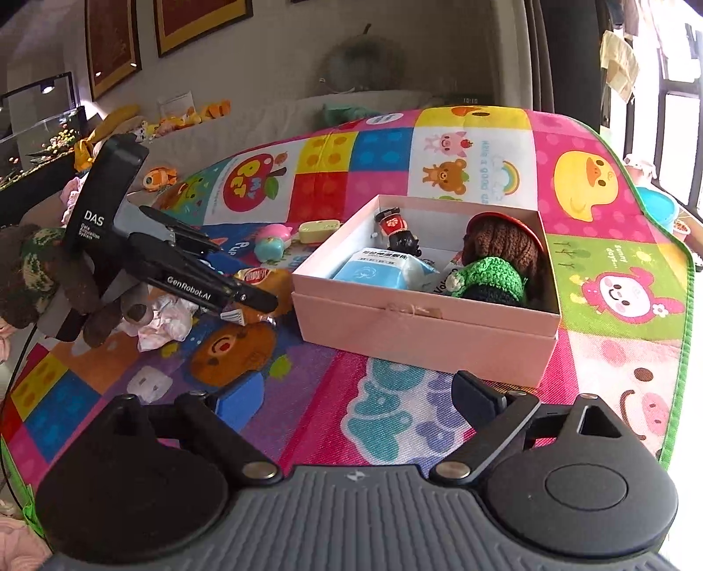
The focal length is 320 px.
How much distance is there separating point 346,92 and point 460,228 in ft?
3.26

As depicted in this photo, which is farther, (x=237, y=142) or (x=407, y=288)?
(x=237, y=142)

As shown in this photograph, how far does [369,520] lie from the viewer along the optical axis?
0.04 metres

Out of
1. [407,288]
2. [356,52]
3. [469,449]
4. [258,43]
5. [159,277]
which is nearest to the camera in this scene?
[469,449]

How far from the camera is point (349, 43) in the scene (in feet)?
3.39

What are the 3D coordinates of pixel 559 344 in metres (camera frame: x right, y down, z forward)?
(0.179, 0.043, 0.248)

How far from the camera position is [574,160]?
399 millimetres

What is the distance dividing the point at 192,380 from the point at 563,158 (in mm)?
569

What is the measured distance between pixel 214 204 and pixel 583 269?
0.64 m

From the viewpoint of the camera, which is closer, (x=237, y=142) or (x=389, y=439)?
(x=389, y=439)

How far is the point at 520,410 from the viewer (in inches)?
3.09

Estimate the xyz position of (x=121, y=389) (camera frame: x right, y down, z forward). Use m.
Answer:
(-0.226, 0.089, 0.243)

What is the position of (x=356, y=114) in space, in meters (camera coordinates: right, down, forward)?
(-0.003, -0.589, 0.945)

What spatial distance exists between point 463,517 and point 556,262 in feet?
1.28

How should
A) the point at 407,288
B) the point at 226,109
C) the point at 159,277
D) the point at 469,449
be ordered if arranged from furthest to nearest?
the point at 226,109, the point at 407,288, the point at 159,277, the point at 469,449

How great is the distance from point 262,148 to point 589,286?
62.9 centimetres

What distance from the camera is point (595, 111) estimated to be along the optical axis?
2.381 feet

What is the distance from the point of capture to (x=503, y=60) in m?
0.62

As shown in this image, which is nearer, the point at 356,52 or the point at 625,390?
the point at 625,390

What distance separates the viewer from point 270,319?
0.31 m

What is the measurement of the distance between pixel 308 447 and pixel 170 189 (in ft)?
2.45

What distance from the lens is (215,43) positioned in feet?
3.86

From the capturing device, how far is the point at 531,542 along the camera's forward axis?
0.04 m
